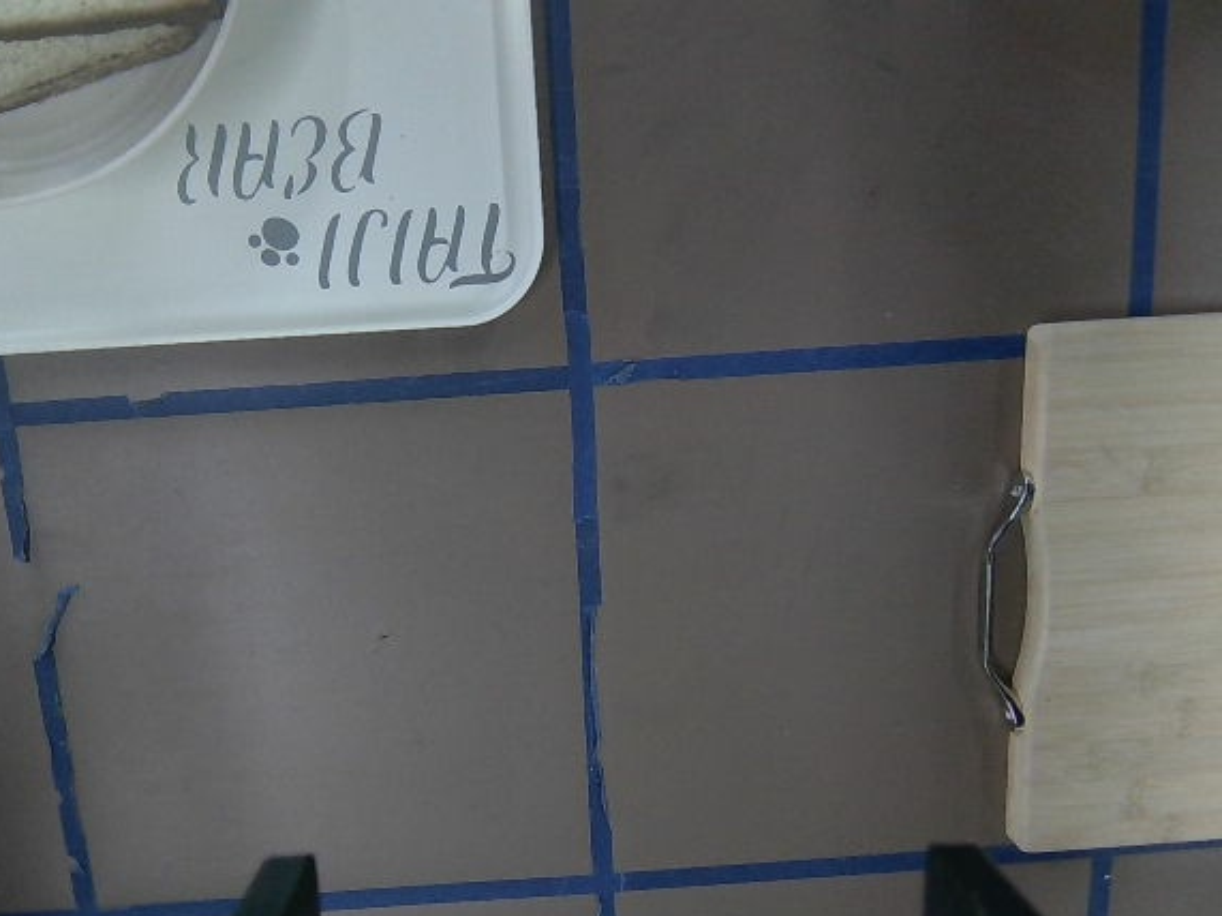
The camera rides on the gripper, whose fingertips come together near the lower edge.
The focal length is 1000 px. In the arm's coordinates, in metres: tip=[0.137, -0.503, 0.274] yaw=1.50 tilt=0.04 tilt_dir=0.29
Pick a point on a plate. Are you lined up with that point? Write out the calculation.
Plate: at (50, 148)
Spot straight below the gripper: (560, 549)
Offset right in the picture: about -0.201 m
Offset up in the picture: about 0.171 m
Picture right, in the arm's axes = (cos(yaw), sin(yaw)) = (cos(1.50), sin(1.50)) = (0.071, 0.997)
Picture up, in the arm's axes = (-sin(yaw), cos(yaw)) = (-0.997, 0.071)
Move = offset right * picture right + offset up * picture up = -0.201 * (0.071, 0.997) + 0.171 * (-0.997, 0.071) = (-0.185, -0.188) m
Goal = tip + move = (0.137, -0.503) + (-0.185, -0.188) = (-0.048, -0.691) m
Length of the move = sqrt((-0.185)^2 + (-0.188)^2) = 0.264 m
Lined up (within 0.02 m)? 0.264 >= 0.02, so no
